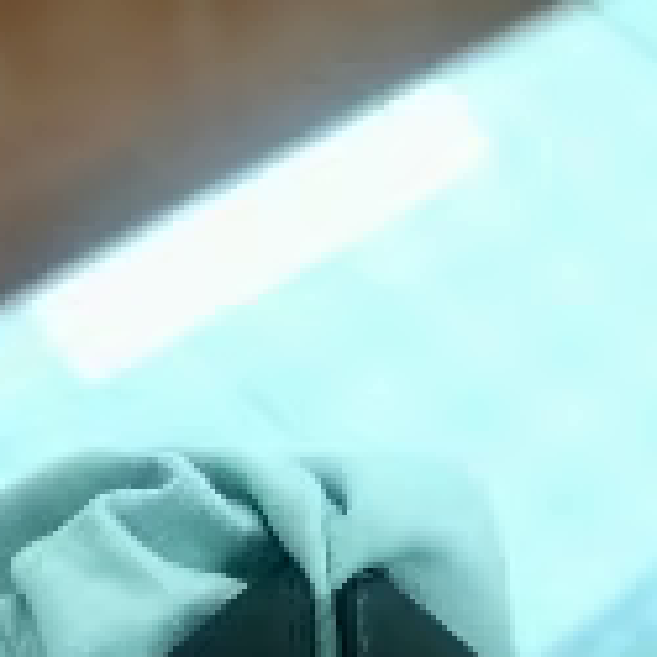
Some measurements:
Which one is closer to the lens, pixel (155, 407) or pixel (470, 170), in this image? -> I'd say pixel (155, 407).
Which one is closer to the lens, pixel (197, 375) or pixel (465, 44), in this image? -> I'd say pixel (197, 375).
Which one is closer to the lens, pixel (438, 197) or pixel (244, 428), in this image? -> I'd say pixel (244, 428).
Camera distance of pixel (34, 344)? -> That's 71.1 cm.
